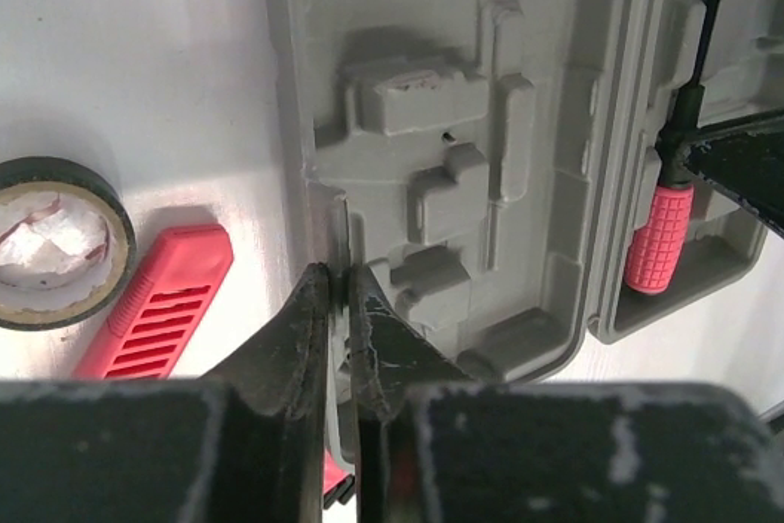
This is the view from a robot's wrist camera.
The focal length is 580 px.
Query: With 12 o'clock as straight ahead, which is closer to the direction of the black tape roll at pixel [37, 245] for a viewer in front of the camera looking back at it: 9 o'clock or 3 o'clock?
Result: 3 o'clock
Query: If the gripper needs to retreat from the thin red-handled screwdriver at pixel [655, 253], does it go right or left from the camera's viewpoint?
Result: left
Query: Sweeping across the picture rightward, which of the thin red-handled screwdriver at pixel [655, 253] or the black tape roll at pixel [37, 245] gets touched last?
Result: the thin red-handled screwdriver
